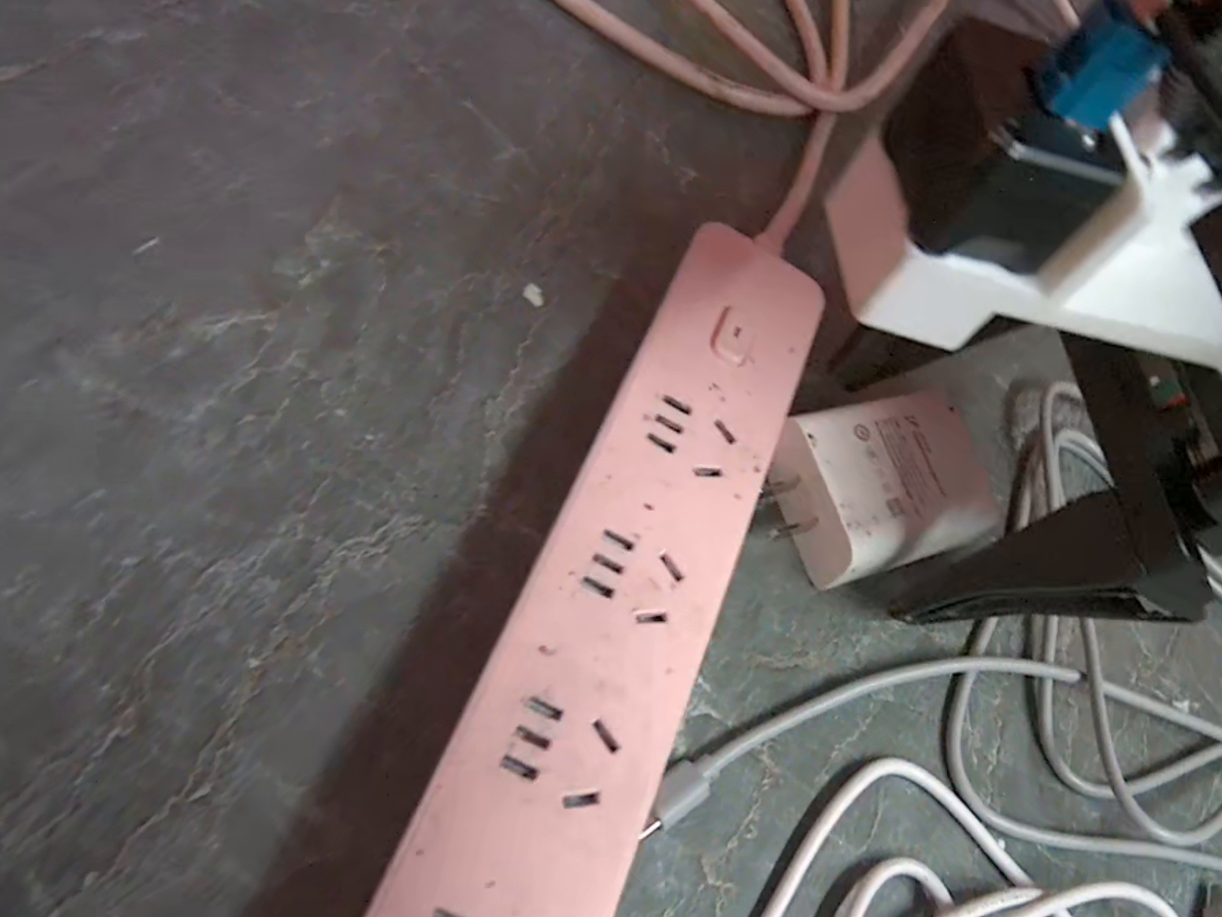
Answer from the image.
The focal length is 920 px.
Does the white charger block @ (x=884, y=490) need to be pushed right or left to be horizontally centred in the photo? left
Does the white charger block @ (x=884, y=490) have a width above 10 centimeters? no
